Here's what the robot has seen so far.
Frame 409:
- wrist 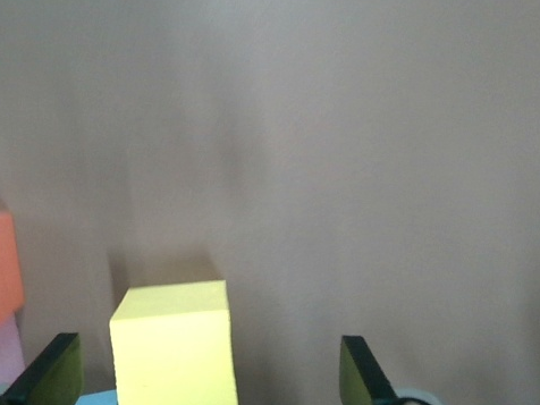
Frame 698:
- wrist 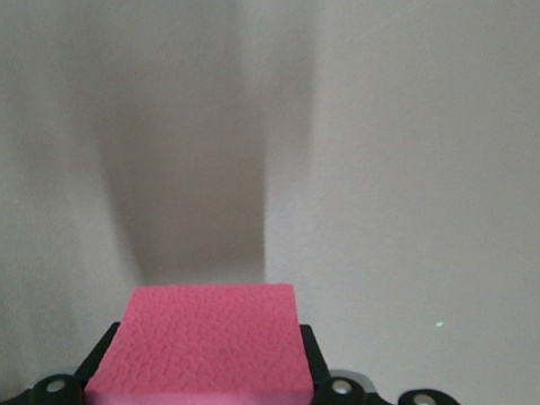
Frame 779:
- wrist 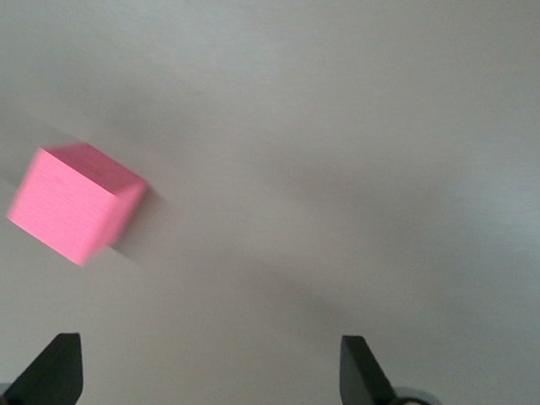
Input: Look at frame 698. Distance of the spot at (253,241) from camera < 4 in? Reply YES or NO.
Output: NO
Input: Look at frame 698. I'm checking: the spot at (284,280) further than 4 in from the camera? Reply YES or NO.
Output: YES
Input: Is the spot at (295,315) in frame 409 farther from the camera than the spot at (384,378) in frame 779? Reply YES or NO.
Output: YES
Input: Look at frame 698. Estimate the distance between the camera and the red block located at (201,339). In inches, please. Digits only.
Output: 5.1
